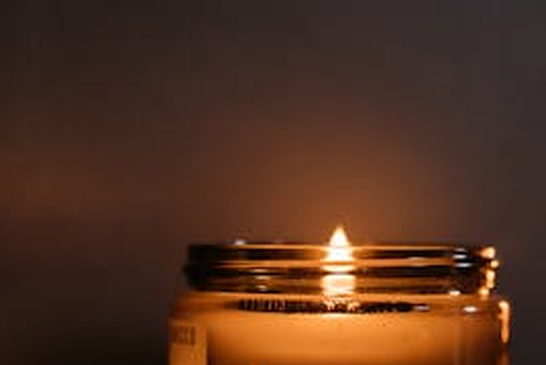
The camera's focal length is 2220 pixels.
**Question:** How far do you reckon the glass jar neck at (341, 272) is from the surface at (341, 327)? [metres]
**Answer:** About 0.015 m.

**Question:** Which one is farther, camera-wise: the surface at (449, 39) or the surface at (341, 327)?
**Answer:** The surface at (449, 39).

**Question:** Estimate, in the real 3D scene, the distance from the surface at (198, 345) to the surface at (265, 21). [metres]
**Answer:** About 0.114 m.

**Question:** depth from camera for the glass jar neck at (341, 272)
[metres]
**Answer:** About 0.493 m.

**Question:** From where this photo was taken, how far away is the surface at (265, 21)? [metres]
**Answer:** About 0.571 m.

**Question:** the depth at the surface at (198, 345)? [metres]
**Answer:** About 0.494 m.

